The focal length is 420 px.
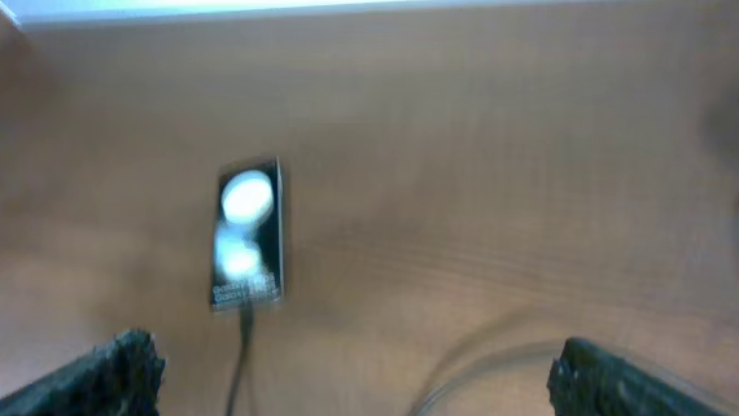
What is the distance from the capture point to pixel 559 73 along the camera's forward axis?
45.2 cm

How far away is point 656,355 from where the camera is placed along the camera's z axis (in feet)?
0.938

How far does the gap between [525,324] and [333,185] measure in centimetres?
22.0

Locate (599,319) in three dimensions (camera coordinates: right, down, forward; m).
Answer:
(0.166, 0.080, 0.306)

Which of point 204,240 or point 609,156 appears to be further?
point 204,240

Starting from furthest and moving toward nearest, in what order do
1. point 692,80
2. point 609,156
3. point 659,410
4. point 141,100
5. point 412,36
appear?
point 141,100 → point 412,36 → point 692,80 → point 609,156 → point 659,410

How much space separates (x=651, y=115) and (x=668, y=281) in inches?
6.69

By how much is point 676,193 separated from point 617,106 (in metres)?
0.107

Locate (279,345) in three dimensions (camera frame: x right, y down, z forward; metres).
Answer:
(-0.074, 0.113, 0.347)

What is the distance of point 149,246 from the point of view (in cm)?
43.9

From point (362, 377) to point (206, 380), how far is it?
131mm

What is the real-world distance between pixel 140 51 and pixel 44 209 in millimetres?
322

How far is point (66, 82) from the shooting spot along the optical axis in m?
0.689

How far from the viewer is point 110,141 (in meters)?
0.564

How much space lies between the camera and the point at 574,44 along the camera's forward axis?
1.546 feet

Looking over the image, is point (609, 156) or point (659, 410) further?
point (609, 156)

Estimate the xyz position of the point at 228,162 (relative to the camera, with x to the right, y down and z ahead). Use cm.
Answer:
(-16.4, -5.3, 48.6)

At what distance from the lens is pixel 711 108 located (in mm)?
386

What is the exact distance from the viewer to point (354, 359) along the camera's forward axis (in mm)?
328

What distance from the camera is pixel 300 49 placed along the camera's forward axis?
586 mm

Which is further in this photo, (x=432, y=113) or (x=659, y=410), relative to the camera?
(x=432, y=113)

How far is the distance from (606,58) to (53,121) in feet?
2.492

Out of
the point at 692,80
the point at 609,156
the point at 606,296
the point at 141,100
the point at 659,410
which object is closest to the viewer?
the point at 659,410
